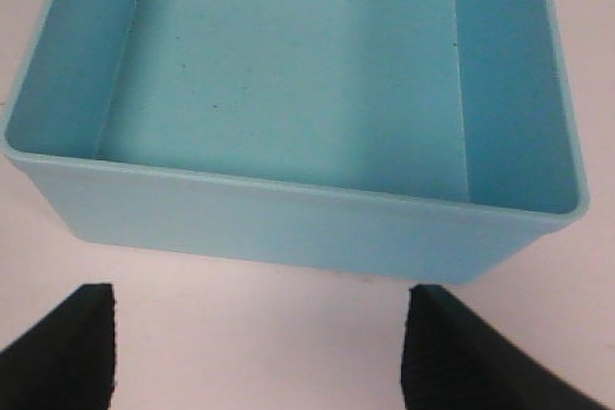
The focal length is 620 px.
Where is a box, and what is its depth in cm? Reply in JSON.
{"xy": [282, 75], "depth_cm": 38.9}
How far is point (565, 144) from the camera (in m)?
0.260
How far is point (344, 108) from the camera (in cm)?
38.0
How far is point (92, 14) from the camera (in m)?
0.333
